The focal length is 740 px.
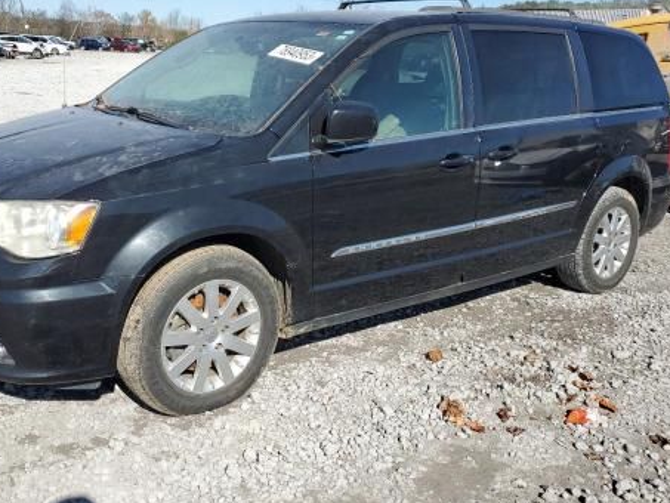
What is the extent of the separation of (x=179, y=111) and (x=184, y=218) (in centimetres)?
96

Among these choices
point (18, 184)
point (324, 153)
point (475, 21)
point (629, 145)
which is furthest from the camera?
point (629, 145)

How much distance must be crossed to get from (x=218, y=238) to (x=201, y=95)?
1.04 meters

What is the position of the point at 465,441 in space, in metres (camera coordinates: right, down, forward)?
(0.61, 0.90, 3.61)

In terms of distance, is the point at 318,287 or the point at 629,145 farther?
the point at 629,145

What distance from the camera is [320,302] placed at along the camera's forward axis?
12.9 ft

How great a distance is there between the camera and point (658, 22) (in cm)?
1421

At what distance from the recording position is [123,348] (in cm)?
332

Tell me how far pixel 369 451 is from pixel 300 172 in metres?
1.36

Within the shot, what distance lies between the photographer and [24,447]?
128 inches

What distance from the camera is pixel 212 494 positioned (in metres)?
3.05

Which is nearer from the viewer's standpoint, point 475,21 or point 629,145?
point 475,21

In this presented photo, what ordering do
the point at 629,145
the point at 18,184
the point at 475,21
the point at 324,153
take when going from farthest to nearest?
1. the point at 629,145
2. the point at 475,21
3. the point at 324,153
4. the point at 18,184

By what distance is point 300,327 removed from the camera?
393 cm

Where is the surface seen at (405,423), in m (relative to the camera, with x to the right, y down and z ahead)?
(0.34, 0.84, 3.71)

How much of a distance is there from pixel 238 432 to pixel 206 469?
327 millimetres

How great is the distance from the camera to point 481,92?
4.48 m

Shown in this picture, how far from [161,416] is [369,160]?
167 centimetres

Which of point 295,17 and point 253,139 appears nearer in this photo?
point 253,139

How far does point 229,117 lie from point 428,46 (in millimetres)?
1289

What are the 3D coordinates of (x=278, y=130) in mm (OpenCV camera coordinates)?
(-278, -597, 3650)

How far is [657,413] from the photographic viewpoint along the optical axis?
3996mm

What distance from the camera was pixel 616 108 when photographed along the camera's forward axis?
5425mm
